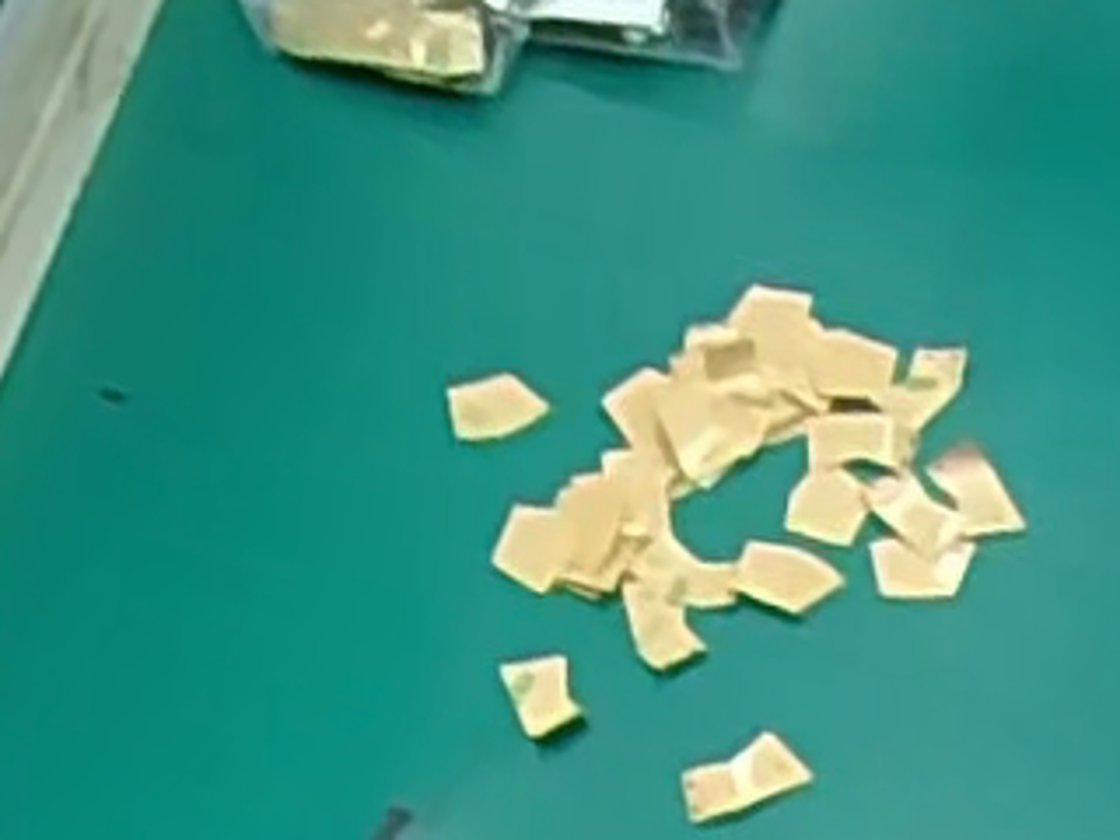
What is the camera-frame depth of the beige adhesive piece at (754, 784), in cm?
37.7
